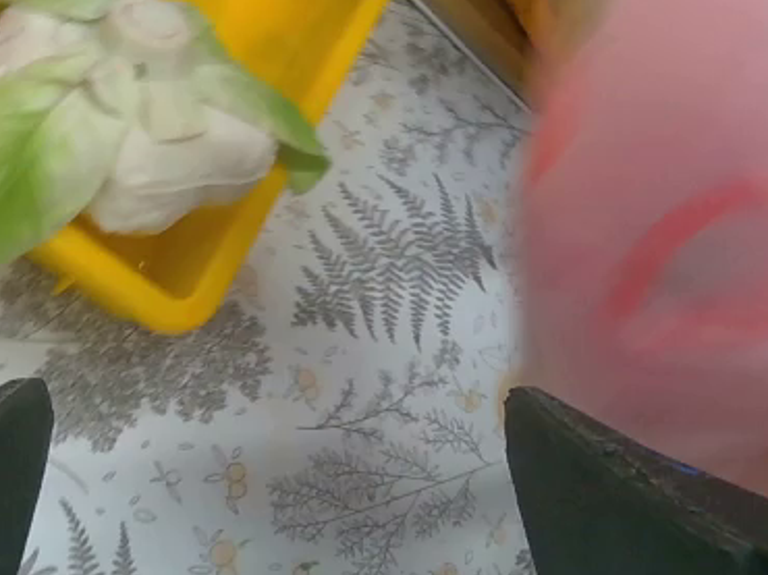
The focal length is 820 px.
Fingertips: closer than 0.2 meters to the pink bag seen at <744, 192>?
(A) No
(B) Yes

B

